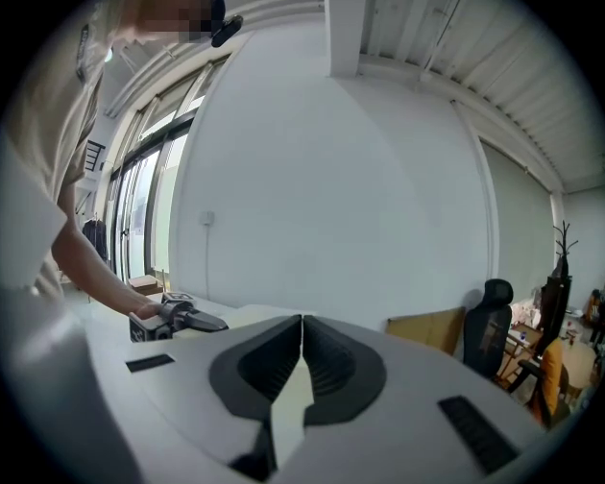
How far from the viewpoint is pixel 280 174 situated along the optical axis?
0.755 metres

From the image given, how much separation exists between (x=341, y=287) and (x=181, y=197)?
1213mm

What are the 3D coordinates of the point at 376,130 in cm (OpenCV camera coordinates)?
(44.6, -67.4, 68.7)

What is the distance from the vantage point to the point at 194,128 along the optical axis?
0.855m

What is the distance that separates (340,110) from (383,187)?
1.879 feet

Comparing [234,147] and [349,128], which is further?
[234,147]

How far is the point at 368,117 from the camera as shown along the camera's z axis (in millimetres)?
693

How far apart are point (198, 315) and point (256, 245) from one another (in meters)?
0.556

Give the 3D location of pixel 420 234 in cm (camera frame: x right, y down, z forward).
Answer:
(63.4, -3.9, 65.7)

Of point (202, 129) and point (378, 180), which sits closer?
point (378, 180)

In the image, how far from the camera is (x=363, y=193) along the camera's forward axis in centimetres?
69.8

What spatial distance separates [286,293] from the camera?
74.4 centimetres

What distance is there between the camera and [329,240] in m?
0.718

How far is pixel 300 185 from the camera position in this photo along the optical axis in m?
0.740

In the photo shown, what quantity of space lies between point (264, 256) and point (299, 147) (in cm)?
64.8

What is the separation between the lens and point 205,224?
0.815m

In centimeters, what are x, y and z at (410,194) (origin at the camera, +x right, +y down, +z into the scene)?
(59.0, -26.0, 66.5)

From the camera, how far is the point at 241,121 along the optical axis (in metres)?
0.802

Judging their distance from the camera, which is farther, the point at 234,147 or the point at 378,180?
the point at 234,147

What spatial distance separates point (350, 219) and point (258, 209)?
1.616 ft

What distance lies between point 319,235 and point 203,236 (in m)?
0.722
